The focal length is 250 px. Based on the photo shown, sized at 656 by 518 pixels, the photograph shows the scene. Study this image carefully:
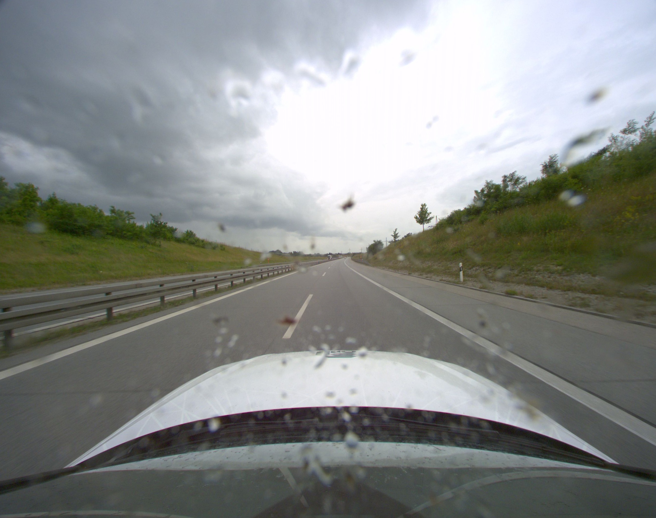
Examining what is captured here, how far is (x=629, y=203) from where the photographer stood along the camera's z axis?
1151 cm

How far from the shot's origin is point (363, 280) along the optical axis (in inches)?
669

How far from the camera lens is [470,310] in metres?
6.91

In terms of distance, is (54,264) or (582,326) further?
(54,264)

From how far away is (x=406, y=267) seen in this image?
27843 mm

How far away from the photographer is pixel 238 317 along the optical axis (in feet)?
21.6

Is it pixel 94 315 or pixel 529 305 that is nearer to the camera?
pixel 529 305

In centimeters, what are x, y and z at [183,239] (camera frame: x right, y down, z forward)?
(-3360, -399, 5533)

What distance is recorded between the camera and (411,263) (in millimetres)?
28202

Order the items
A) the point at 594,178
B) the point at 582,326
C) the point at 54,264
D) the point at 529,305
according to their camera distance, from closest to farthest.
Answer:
the point at 582,326 → the point at 529,305 → the point at 594,178 → the point at 54,264

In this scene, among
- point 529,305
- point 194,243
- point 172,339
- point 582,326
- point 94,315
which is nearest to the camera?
point 172,339

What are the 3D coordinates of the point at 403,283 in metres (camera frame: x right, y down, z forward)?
(4.28, 1.54, 14.81)

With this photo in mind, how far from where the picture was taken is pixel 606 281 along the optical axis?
8143 mm

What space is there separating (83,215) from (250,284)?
30.5 m

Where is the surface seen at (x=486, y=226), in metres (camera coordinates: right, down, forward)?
(14.69, -2.90, 23.39)

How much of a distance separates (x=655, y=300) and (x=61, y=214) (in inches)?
1786

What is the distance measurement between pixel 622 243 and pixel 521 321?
25.2 ft

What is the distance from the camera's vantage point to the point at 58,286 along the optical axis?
707 inches

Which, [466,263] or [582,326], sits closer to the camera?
[582,326]

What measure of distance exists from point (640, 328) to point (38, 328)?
561 inches

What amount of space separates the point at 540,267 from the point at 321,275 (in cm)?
1548

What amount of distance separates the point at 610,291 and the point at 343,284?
10625 mm

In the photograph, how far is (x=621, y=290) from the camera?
24.0 ft
